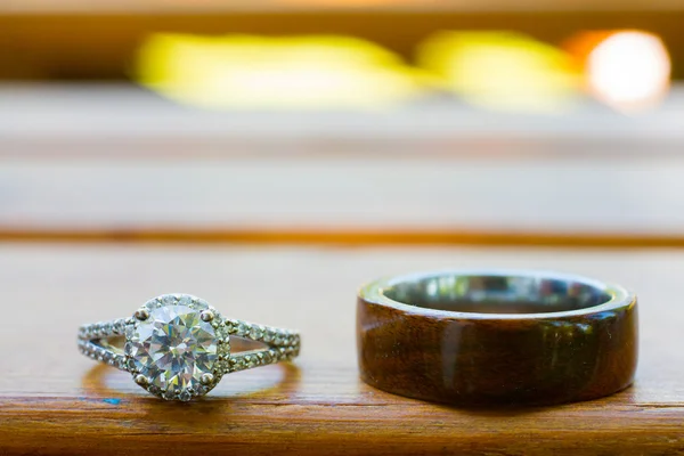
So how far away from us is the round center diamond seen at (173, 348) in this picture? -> Roughly 4.3 inches from the viewpoint.
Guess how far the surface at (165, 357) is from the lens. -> Roughly 4.3 inches from the viewpoint.
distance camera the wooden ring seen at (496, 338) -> I'd say 4.1 inches.
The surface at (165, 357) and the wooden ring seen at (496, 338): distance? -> Close to 1.1 inches.
